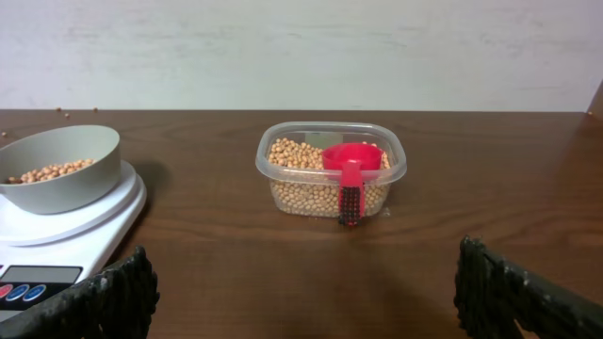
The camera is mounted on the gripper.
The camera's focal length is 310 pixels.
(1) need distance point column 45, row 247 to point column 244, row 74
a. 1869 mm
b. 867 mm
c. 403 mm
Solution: c. 403 mm
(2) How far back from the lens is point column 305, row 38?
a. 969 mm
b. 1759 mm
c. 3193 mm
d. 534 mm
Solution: d. 534 mm
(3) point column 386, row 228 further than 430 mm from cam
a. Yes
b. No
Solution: b. No
